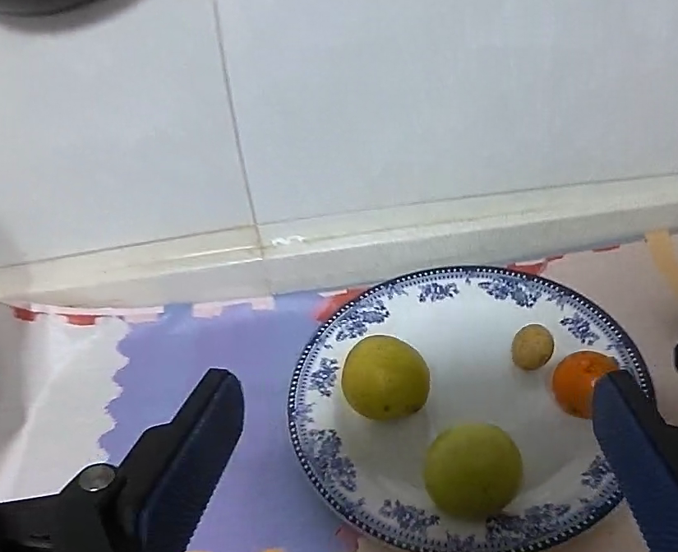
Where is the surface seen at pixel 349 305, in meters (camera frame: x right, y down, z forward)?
(0.007, 0.021, 0.354)

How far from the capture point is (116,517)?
7.3cm

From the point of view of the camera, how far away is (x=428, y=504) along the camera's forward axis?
0.781 ft

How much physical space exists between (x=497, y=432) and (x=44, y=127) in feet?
1.101

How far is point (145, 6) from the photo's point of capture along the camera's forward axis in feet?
0.836

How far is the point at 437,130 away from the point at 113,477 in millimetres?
296

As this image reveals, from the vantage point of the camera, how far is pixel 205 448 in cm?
9.7

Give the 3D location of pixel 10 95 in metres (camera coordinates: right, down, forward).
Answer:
(-0.230, -0.114, 0.277)

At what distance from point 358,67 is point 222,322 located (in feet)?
0.657

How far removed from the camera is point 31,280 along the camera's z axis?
14.32 inches

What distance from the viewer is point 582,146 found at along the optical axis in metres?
0.335

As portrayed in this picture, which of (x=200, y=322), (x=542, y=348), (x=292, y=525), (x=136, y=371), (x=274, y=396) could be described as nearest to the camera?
(x=292, y=525)

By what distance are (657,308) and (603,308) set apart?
0.150ft

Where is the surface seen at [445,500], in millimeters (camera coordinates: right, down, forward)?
(47, 108, 220)

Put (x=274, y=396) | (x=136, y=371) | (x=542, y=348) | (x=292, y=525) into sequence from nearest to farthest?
(x=292, y=525) < (x=542, y=348) < (x=274, y=396) < (x=136, y=371)

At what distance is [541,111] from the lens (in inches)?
12.42

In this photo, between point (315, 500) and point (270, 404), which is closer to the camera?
point (315, 500)

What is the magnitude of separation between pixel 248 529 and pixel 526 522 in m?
0.143

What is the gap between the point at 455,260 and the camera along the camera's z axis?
371 millimetres

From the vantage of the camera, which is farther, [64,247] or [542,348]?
[64,247]

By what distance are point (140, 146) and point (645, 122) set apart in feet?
1.212

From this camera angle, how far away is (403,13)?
0.889 feet
